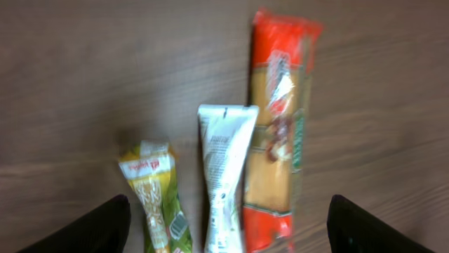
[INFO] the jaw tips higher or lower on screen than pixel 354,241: Higher
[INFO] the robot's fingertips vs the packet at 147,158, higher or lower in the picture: Lower
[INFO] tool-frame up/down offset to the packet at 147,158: Down: 0.06 m
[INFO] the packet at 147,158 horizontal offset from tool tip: Left: 0.08 m
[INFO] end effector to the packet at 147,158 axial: 0.13 m
